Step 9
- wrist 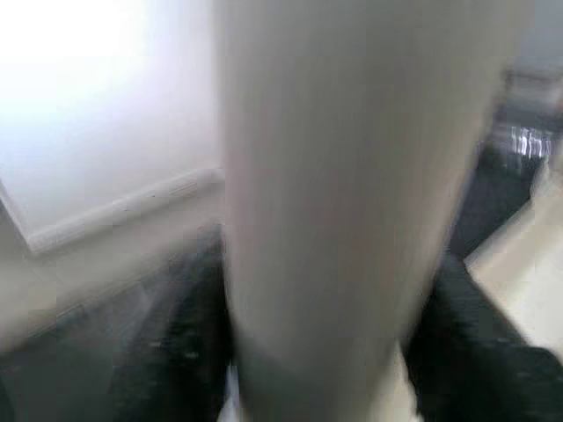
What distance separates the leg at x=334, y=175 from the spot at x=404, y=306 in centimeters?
2.7 cm
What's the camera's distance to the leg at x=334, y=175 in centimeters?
5.0 cm
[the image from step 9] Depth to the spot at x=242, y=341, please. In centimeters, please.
6.4 cm
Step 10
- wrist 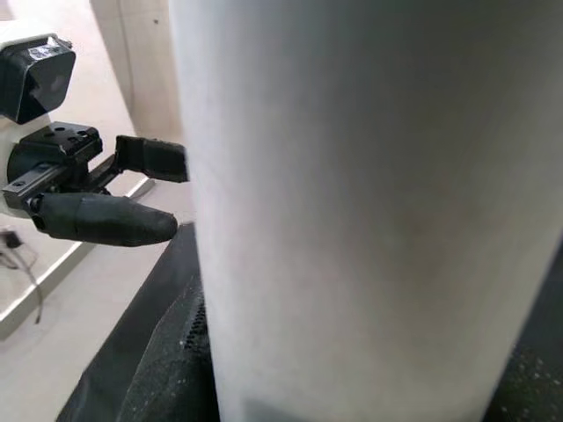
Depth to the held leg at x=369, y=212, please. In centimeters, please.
4.4 cm
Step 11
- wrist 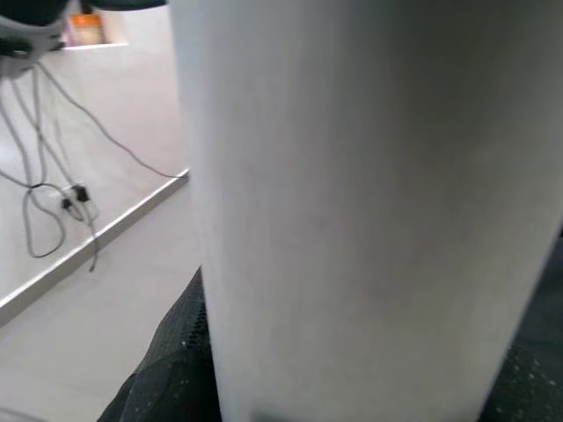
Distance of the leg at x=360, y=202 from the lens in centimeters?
4.7 cm
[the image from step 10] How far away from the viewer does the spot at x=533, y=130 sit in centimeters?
4.1 cm
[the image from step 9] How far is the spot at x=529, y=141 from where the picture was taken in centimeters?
43.5 cm
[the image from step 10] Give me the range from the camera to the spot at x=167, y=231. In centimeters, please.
18.7 cm
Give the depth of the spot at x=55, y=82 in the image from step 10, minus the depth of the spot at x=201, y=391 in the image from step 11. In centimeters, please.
14.2 cm
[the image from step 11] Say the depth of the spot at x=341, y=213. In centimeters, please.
4.8 cm
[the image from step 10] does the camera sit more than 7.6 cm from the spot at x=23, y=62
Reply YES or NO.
YES
